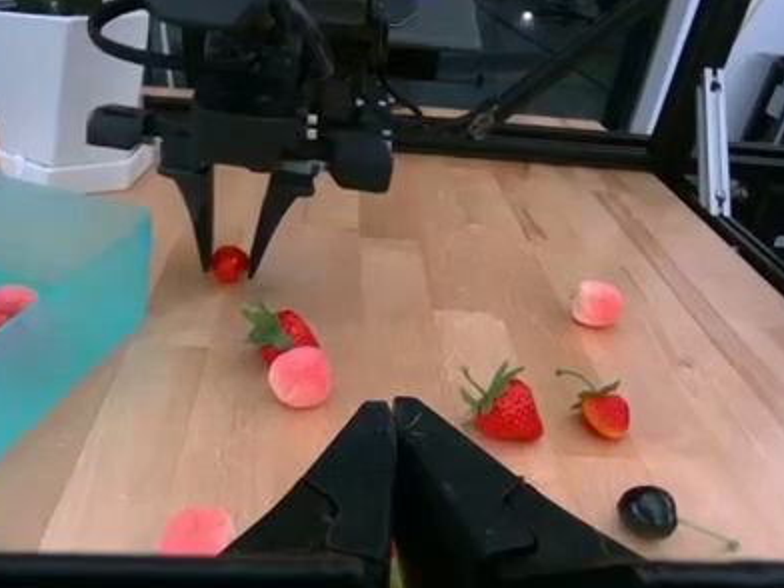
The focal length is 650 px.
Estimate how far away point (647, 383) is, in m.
0.39
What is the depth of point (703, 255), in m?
0.55
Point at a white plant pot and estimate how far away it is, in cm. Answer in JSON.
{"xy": [53, 79], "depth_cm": 48.7}
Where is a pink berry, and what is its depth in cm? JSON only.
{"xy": [301, 367], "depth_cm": 34.3}
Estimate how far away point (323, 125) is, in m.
0.41
